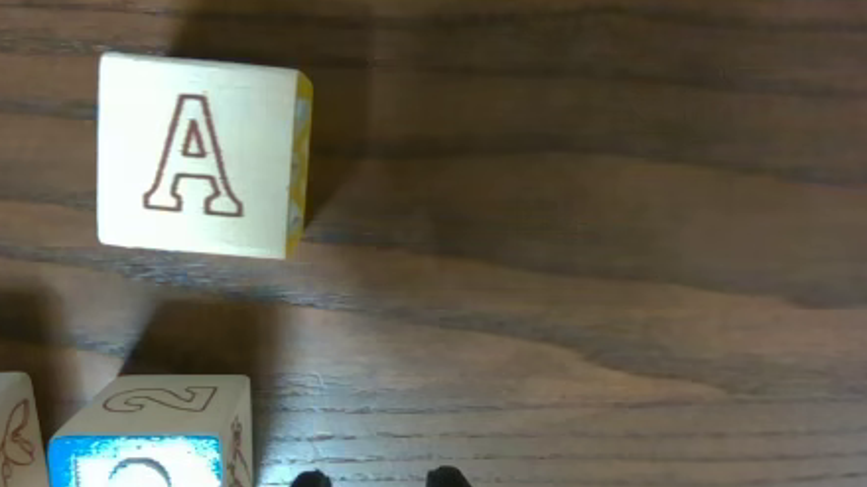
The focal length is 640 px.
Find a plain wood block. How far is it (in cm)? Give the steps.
Location: (203, 139)
Edges: (194, 252), (208, 61)
Apparent size = sqrt((208 - 194)^2 + (252 - 61)^2) = 192 px
Actual size: about 2.9 cm
Distance from the camera = focal length * actual size / apparent size = 640 * 2.9 / 192 = 9.7 cm
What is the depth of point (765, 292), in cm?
13.4
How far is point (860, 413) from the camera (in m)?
0.140
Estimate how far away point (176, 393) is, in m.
0.125
